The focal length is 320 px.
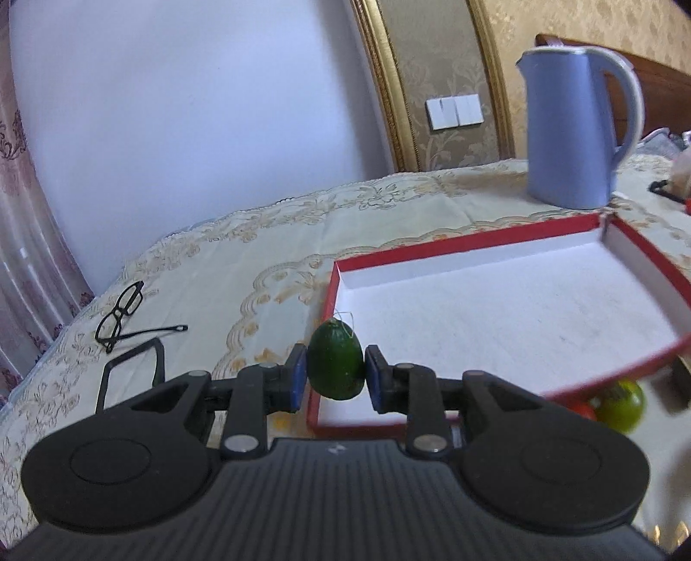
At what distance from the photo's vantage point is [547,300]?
23.4cm

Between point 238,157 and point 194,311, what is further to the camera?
point 238,157

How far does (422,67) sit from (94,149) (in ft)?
3.482

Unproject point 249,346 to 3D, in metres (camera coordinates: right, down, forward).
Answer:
(-0.083, 0.069, 0.292)

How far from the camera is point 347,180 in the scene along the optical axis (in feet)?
3.160

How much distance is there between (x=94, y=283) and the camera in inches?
39.57

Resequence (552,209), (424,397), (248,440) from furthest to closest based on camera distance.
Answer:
1. (552,209)
2. (424,397)
3. (248,440)

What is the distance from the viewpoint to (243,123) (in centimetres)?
84.5

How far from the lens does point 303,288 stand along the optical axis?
35.9 centimetres

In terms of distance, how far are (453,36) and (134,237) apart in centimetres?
120.4

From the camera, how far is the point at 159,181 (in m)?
0.882

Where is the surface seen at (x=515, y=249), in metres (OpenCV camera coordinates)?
(0.181, -0.024, 0.292)

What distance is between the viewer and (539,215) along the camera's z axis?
1.210ft

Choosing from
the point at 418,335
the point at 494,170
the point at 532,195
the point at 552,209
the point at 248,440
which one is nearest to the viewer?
the point at 248,440

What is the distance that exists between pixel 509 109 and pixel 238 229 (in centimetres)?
86.3

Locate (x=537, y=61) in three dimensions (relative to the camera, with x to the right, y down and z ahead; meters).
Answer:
(0.271, -0.286, 0.299)

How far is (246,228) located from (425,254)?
1.264 feet

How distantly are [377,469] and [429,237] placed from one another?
358 millimetres

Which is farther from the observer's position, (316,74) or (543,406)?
(316,74)

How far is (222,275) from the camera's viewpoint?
44.6cm

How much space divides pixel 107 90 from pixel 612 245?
1265mm

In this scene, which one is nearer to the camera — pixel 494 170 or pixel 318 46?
pixel 494 170

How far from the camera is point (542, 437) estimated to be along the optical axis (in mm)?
54
